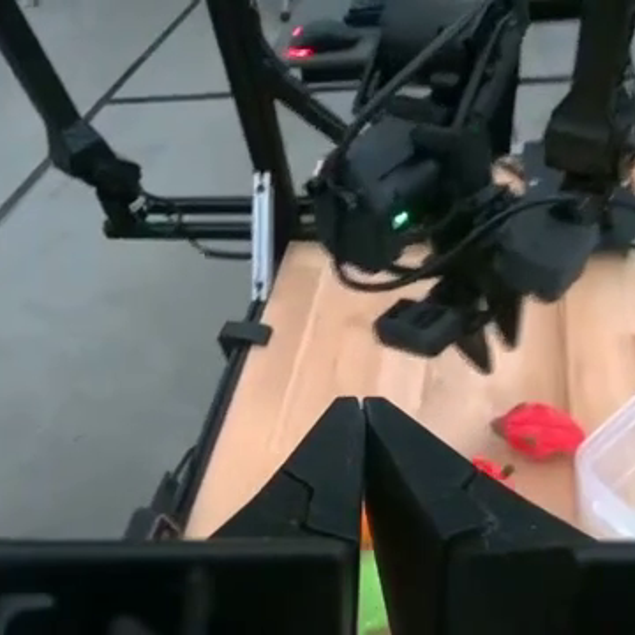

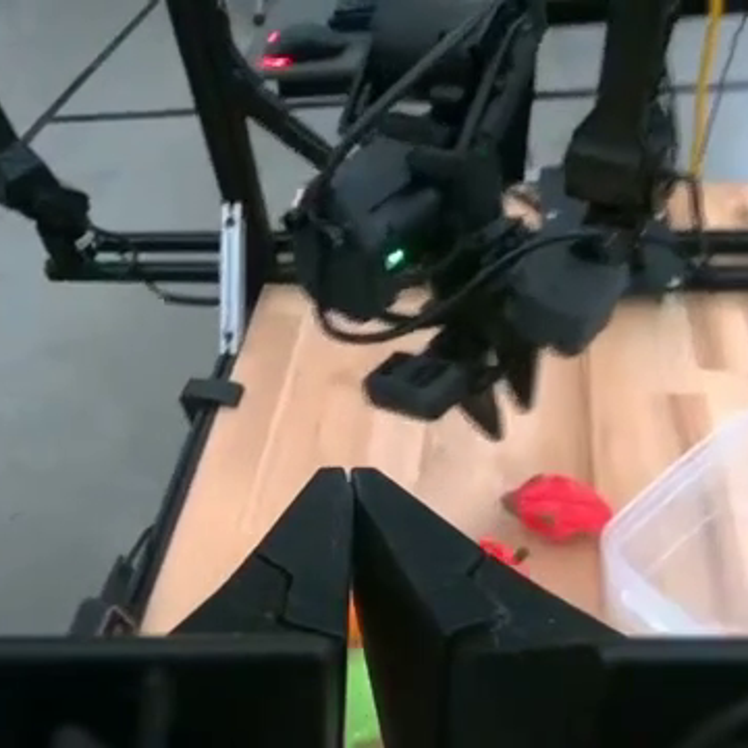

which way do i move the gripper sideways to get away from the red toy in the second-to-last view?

left

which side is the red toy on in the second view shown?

right

